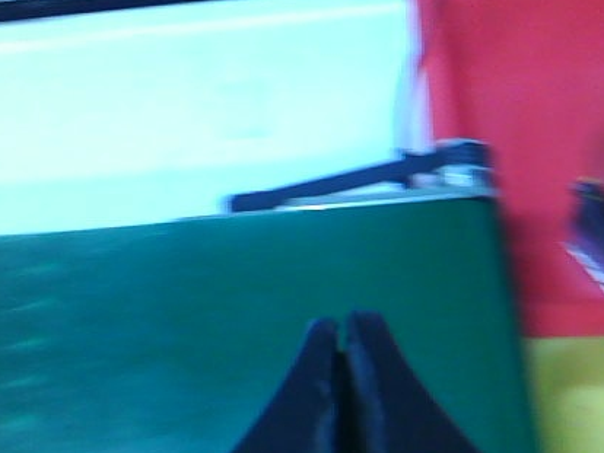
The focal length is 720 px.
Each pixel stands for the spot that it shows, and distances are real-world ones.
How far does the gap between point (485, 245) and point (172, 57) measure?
0.246 m

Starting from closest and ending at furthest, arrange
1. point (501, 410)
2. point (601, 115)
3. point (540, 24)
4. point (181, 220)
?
point (501, 410) → point (181, 220) → point (601, 115) → point (540, 24)

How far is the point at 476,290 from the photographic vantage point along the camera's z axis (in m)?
0.248

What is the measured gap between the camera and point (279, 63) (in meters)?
0.410

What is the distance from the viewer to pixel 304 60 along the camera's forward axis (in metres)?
0.408

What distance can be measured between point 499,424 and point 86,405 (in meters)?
0.136

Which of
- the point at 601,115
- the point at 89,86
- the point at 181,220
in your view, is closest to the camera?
the point at 181,220

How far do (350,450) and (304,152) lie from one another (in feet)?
0.933

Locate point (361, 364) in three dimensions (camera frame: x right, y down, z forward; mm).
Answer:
(8, 19, 98)

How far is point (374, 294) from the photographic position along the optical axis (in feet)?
0.830

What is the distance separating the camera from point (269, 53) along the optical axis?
41.5 centimetres

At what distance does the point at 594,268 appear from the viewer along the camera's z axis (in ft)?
1.009

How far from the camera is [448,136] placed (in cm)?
32.8

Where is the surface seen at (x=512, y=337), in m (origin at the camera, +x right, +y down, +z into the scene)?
(0.071, 0.037, 0.242)

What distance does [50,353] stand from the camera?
0.264 metres

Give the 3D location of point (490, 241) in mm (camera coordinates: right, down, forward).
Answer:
(68, 5, 258)

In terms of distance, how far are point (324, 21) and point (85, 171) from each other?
0.161 meters

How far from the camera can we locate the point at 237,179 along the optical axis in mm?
375

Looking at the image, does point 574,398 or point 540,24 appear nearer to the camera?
point 574,398

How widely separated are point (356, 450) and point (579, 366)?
0.707 feet

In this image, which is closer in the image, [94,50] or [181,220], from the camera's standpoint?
[181,220]

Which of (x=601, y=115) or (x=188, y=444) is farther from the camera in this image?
(x=601, y=115)

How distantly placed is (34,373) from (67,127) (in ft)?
0.623
